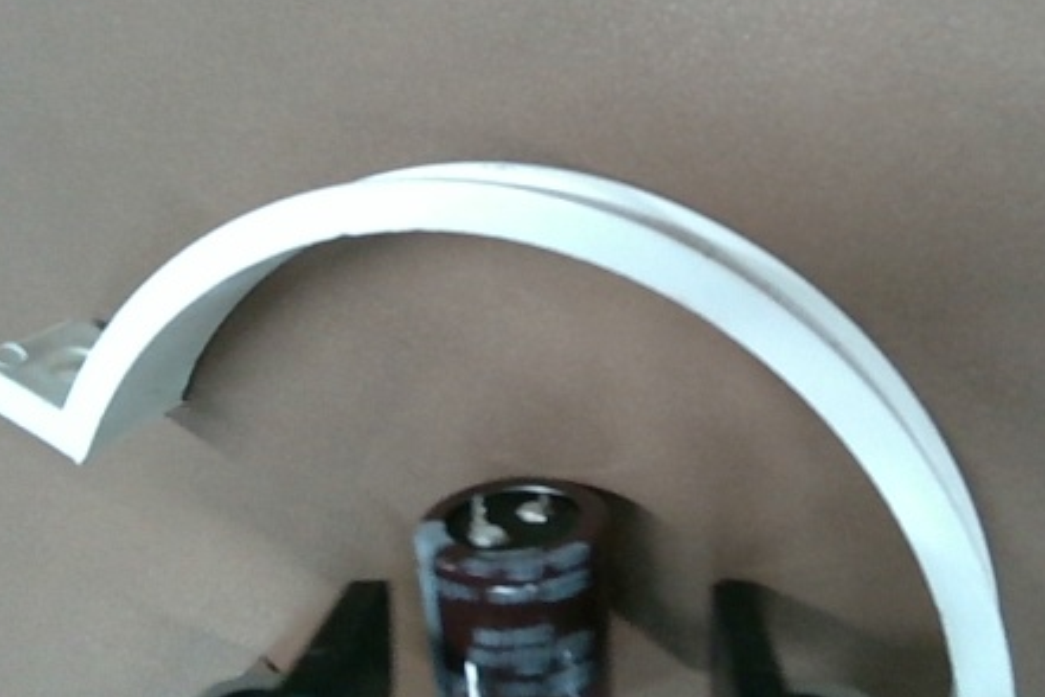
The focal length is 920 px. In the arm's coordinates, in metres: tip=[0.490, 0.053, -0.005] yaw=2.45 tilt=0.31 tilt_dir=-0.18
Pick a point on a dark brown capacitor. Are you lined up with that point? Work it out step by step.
Dark brown capacitor: pixel (515, 648)
Going straight down, the gripper lands at: (547, 660)
Gap right in the picture ≈ 0.005 m (measured in the arm's xy plane; from this camera angle, the point appears left of the landing spot)
Gap up in the picture ≈ 0.021 m
Picture right, in the arm's axes = (cos(yaw), sin(yaw)) = (cos(2.45), sin(2.45)) = (-0.770, 0.638)
Picture up, in the arm's axes = (-sin(yaw), cos(yaw)) = (-0.638, -0.770)
Move = gap right × picture right + gap up × picture up = 0.005 × (-0.770, 0.638) + 0.021 × (-0.638, -0.770) = (-0.017, -0.013) m
Goal = tip + move = (0.490, 0.053) + (-0.017, -0.013) = (0.473, 0.040) m
Length of the move = √((-0.017)² + (-0.013)²) = 0.021 m
Lined up (within 0.02 m)? 0.021 ≥ 0.02, so no
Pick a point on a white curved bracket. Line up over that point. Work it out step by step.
White curved bracket: pixel (550, 219)
Going straight down, the gripper lands at: (547, 660)
Gap right in the picture ≈ 0.012 m
Gap up in the picture ≈ 0.083 m
Picture right, in the arm's axes = (cos(yaw), sin(yaw)) = (cos(2.45), sin(2.45)) = (-0.770, 0.638)
Picture up, in the arm's axes = (-sin(yaw), cos(yaw)) = (-0.638, -0.770)
Move = gap right × picture right + gap up × picture up = 0.012 × (-0.770, 0.638) + 0.083 × (-0.638, -0.770) = (-0.062, -0.056) m
Goal = tip + move = (0.490, 0.053) + (-0.062, -0.056) = (0.428, -0.003) m
Length of the move = √((-0.062)² + (-0.056)²) = 0.084 m
Lined up already (within 0.02 m)? 0.084 ≥ 0.02, so no
